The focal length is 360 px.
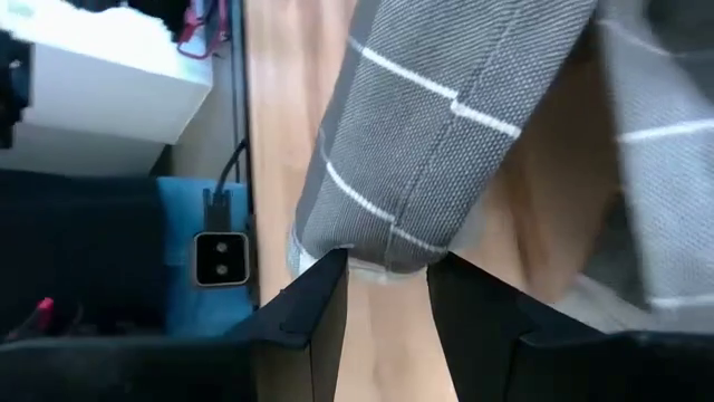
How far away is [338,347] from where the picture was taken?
3.43 inches

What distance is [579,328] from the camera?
0.199ft

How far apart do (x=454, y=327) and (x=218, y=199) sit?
0.977 ft

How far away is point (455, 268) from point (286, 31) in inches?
9.41

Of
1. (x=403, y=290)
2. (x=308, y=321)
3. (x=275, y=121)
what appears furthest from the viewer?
(x=275, y=121)

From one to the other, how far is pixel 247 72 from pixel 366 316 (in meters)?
0.234

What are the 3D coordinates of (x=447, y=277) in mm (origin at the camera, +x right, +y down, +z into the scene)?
(22, 18, 88)

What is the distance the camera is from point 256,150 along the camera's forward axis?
0.292 m

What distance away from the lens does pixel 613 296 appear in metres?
0.108

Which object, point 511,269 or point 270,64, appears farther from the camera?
point 270,64

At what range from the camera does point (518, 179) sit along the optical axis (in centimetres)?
13.2

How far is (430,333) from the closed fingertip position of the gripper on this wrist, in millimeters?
66

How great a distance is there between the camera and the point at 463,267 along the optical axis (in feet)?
0.286

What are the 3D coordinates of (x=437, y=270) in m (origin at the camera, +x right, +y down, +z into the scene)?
(0.021, 0.018, 0.094)

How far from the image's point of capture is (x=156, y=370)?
0.033 metres

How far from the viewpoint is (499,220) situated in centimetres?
13.7

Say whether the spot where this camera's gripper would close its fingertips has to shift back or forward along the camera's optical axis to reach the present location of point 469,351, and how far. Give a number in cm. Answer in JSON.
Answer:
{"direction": "back", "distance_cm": 3.2}

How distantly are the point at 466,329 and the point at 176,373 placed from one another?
6.1cm

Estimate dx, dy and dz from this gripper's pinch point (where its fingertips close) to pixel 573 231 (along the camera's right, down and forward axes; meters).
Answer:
(0.061, -0.009, 0.009)

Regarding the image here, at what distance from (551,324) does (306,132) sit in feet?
0.654

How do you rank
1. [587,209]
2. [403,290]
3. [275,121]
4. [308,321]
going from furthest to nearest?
[275,121], [403,290], [587,209], [308,321]

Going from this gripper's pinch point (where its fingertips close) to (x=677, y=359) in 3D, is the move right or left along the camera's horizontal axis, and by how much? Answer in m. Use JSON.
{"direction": "right", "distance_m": 0.020}

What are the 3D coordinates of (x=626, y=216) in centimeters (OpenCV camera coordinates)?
(8.1, 0.4, 10.7)

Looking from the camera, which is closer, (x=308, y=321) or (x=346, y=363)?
(x=308, y=321)

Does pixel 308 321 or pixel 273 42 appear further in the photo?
pixel 273 42

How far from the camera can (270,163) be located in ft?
0.891

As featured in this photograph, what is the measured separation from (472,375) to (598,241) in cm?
6.7
